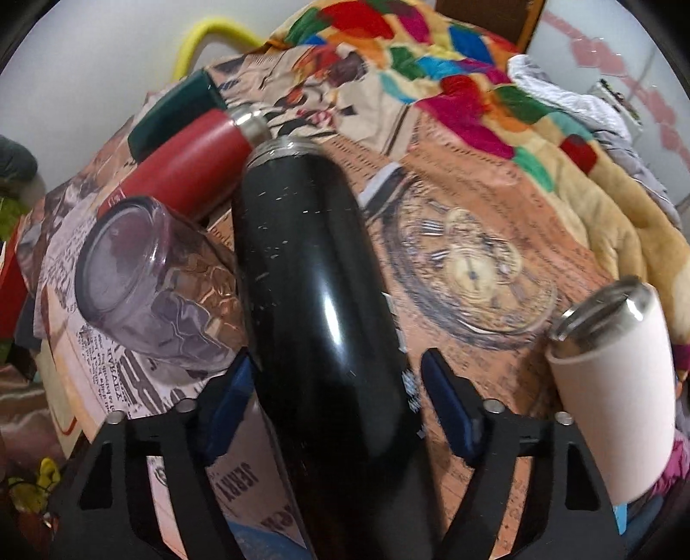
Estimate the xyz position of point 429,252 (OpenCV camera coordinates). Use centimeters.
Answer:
(5.6, -2.0, 15.4)

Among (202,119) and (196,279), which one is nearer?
(196,279)

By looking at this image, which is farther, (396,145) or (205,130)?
(396,145)

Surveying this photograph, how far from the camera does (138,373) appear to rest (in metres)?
0.133

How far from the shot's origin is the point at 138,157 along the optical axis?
15.6cm

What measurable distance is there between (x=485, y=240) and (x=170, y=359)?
0.191 metres

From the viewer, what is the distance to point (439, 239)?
0.513 ft

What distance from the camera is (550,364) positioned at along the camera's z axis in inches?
4.36

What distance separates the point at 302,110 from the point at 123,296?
1.055 ft

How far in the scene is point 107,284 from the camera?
0.069m

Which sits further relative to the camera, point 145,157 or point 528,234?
point 528,234

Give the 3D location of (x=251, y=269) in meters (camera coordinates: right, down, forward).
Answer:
(-0.031, -0.006, 0.094)

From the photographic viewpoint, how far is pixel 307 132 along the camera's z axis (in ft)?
0.625

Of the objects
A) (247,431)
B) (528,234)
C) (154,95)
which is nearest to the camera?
(247,431)

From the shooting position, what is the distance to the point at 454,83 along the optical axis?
358 millimetres

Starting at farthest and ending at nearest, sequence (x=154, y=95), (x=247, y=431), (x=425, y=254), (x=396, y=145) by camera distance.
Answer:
(x=154, y=95) → (x=396, y=145) → (x=425, y=254) → (x=247, y=431)

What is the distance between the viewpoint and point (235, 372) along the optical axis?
0.284 ft

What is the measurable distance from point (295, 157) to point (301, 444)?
0.360 ft

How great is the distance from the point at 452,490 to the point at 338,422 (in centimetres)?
10.6

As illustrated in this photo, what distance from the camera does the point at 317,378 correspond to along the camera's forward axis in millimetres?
77

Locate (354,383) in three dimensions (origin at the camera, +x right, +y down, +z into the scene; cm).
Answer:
(0.5, 3.0, 7.7)

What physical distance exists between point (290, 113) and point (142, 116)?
1.141 feet

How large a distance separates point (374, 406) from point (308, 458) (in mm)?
28
